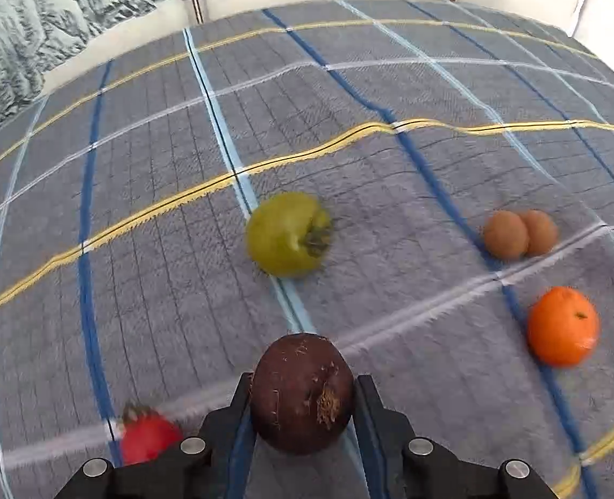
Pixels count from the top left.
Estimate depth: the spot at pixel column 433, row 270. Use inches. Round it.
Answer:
Close to 6 in.
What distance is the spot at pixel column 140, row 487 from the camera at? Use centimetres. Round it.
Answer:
Estimated at 5 cm.
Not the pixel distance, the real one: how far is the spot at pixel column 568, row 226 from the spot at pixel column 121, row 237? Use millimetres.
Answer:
That's roughly 266 mm.
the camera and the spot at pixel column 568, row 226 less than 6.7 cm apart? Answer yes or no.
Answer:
no
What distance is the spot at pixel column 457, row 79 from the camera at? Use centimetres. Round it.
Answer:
Roughly 25 cm from the viewpoint.
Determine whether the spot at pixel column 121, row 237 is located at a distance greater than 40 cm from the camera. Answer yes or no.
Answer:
no
